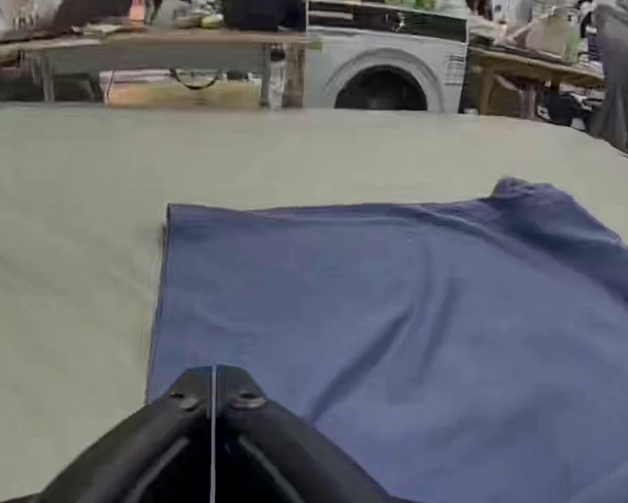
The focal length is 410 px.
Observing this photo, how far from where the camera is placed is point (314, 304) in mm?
354

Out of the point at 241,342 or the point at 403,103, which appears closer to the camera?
the point at 241,342

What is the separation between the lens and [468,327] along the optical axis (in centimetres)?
35.3

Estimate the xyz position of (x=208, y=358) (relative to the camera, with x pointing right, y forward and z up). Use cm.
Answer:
(-7.2, 28.2, -7.8)

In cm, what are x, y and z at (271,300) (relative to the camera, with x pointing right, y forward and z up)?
(-3.5, 34.9, -4.2)

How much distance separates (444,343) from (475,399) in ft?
0.19

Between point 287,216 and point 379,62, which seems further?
point 379,62

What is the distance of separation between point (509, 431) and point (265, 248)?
0.28 m

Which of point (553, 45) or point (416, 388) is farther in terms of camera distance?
point (553, 45)

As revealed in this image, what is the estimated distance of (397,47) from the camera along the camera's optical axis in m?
1.24

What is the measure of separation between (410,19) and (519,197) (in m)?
0.98

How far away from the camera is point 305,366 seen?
0.29 meters

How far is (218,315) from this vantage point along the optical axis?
0.32m

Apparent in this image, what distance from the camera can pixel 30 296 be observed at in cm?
29.0

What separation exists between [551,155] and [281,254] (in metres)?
0.77

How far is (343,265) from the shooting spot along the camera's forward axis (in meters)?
0.40

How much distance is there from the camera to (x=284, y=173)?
589 millimetres

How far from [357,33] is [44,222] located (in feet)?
3.74

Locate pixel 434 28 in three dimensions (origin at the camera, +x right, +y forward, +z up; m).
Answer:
(0.441, 1.221, 0.715)

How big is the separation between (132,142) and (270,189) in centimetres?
29.5

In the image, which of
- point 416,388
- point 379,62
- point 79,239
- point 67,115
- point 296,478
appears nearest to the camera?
point 296,478

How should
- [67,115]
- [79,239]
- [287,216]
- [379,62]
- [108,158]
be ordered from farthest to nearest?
1. [379,62]
2. [67,115]
3. [108,158]
4. [287,216]
5. [79,239]

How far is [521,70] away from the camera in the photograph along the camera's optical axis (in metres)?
1.31
